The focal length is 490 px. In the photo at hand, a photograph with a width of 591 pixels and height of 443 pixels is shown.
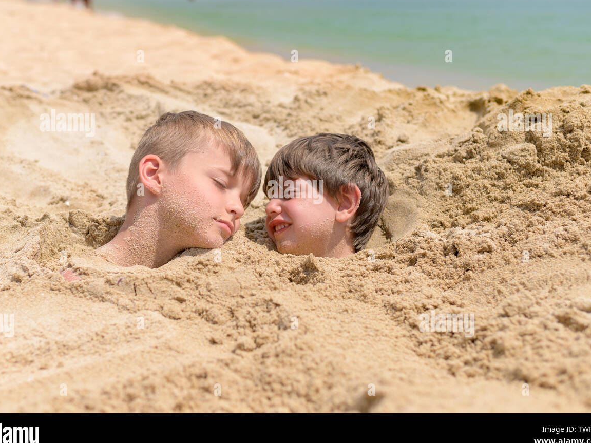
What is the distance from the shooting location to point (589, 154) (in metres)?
2.72

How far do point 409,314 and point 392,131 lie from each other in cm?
223

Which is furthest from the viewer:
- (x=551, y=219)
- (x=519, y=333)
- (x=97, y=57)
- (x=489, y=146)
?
(x=97, y=57)

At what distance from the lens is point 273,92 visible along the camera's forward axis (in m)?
5.38

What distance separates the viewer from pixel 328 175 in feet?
9.47

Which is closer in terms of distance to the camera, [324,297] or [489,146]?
[324,297]

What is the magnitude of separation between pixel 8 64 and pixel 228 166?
6.19 metres

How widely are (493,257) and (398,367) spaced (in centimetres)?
94

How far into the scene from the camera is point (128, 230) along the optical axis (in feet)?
8.98

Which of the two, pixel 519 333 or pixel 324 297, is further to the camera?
pixel 324 297

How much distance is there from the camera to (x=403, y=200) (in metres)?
3.18

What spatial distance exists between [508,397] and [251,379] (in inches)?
33.5

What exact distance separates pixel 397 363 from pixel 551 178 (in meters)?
1.63

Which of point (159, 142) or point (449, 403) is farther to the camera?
point (159, 142)

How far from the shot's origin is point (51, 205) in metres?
3.44

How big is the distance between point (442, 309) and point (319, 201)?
103cm

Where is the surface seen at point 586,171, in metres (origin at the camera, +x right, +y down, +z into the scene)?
(1.60, -0.28, 2.67)

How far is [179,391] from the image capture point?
167 centimetres

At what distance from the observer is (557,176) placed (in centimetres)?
274

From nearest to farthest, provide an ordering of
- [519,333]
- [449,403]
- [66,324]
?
[449,403] < [519,333] < [66,324]

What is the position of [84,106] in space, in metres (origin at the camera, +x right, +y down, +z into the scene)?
(-2.24, -1.23, 5.16)

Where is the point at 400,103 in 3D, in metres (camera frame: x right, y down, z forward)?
(0.99, -1.11, 4.56)

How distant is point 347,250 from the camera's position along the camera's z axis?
2947 millimetres
